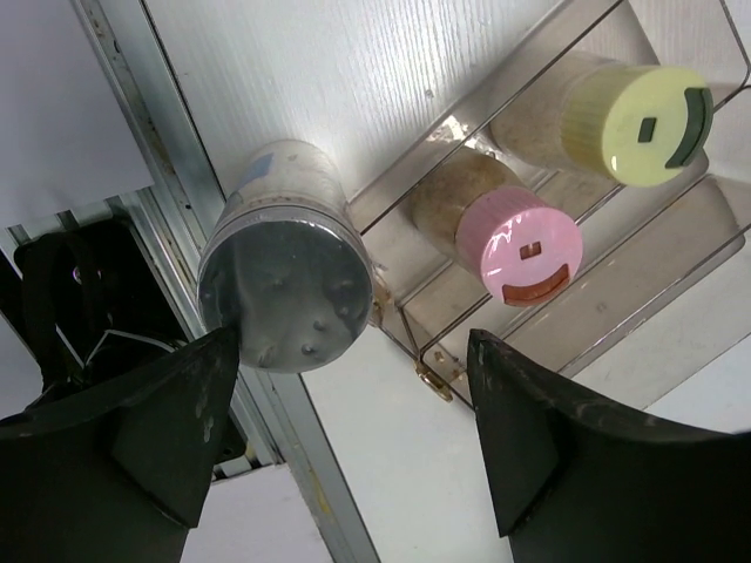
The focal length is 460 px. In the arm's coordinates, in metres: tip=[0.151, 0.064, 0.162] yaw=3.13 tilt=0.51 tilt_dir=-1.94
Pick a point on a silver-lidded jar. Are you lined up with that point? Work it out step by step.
Silver-lidded jar: pixel (285, 278)
Where the gripper would land: (346, 326)
Offset right in the image ~ -0.018 m
Offset up in the image ~ 0.020 m
Image right, in the arm's axes = (cos(yaw), sin(yaw)) = (cos(3.13), sin(3.13)) = (-1.000, 0.012)
Image up, in the arm's axes = (-sin(yaw), cos(yaw)) = (-0.012, -1.000)
Move = offset right * image right + offset up * image up = -0.018 * (-1.000, 0.012) + 0.020 * (-0.012, -1.000) = (0.018, -0.020) m
Goal = tip + move = (0.151, 0.064) + (0.018, -0.020) = (0.169, 0.044) m
Length of the move = sqrt(0.018**2 + (-0.020)**2) = 0.027 m
Lined up (within 0.02 m)? 0.027 >= 0.02, so no
